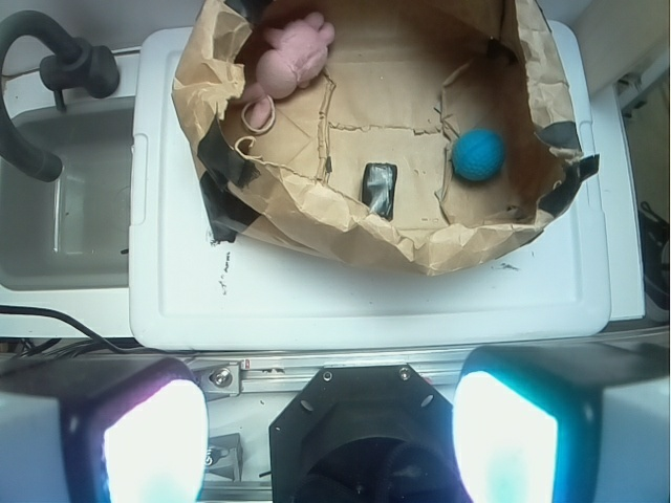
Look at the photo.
<question>checking depth order, pixel (x=436, y=75) or pixel (x=525, y=80) nearer the camera?</question>
<answer>Pixel (x=525, y=80).</answer>
<question>Of the two, pixel (x=206, y=31) and pixel (x=623, y=190), which one is farther back?</question>
<answer>Pixel (x=623, y=190).</answer>
<question>What's the distance to pixel (x=447, y=216) from the camera position, in cm? Round it. Say it as you would aloud.</question>
<answer>Twenty-nine centimetres.</answer>
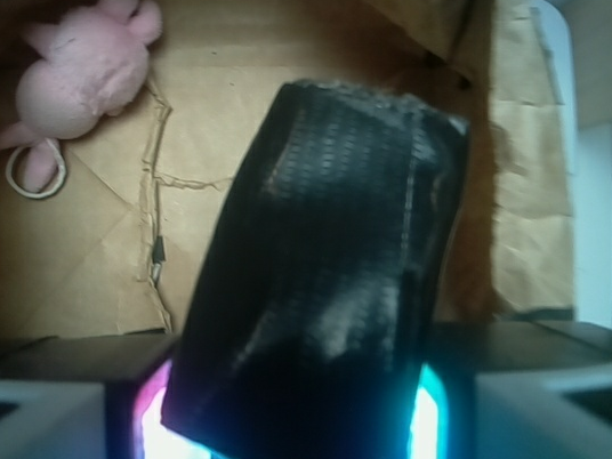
<question>checking depth order, the paper bin at (x=518, y=174) or the pink bunny at (x=74, y=65) nearer the camera?</question>
<answer>The paper bin.</answer>
<question>Of the two, pixel (x=488, y=25) and pixel (x=308, y=18), which one is farther back?</question>
<answer>Pixel (x=308, y=18).</answer>
<question>What's the distance to pixel (x=501, y=5) from the camera position, in cm? Round it. Say it as you would aloud.</question>
<answer>Ten centimetres.</answer>
